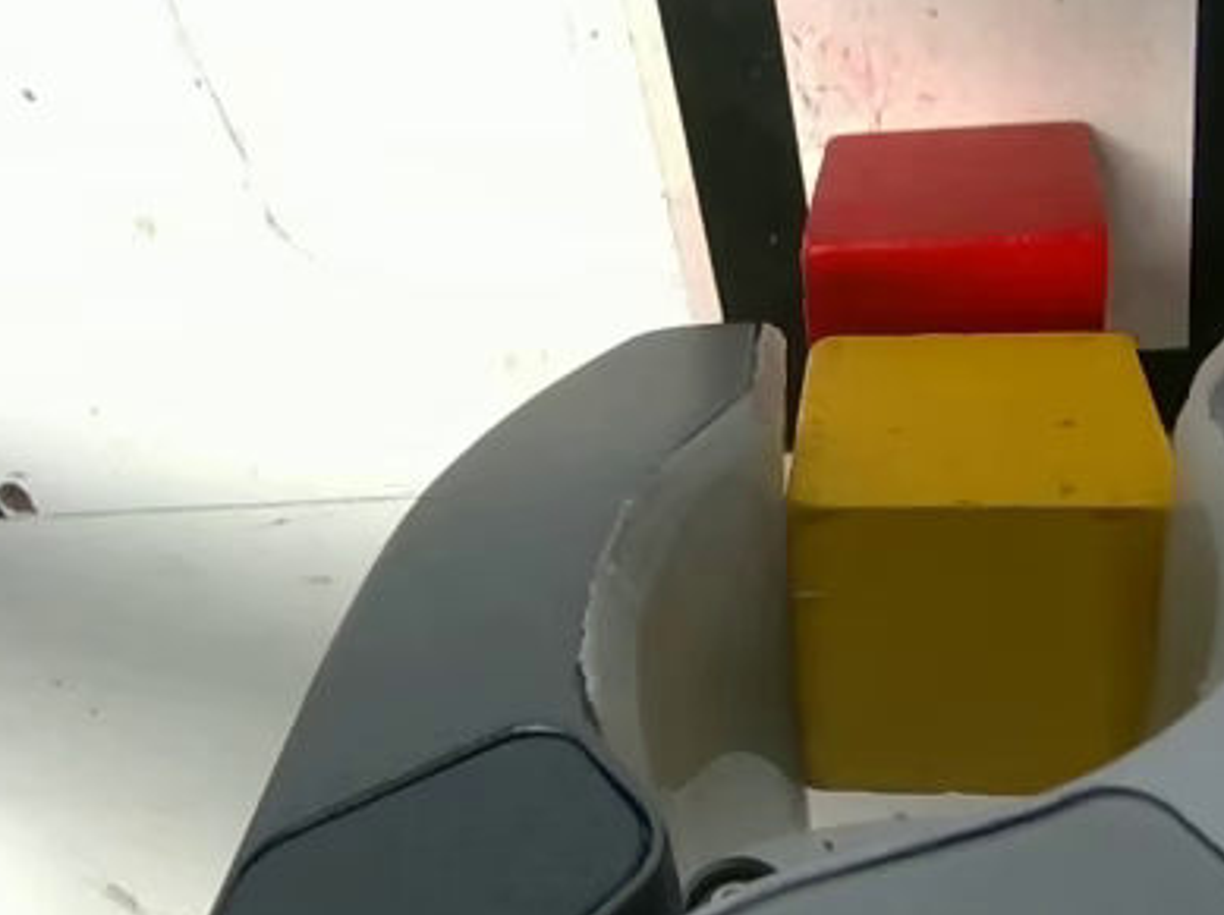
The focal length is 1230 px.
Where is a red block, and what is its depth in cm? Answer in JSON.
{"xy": [961, 231], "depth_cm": 16.3}
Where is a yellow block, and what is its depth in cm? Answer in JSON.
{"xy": [976, 573], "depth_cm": 12.1}
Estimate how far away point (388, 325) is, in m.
0.23
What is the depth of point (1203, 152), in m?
0.19
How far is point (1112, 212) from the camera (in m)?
0.20
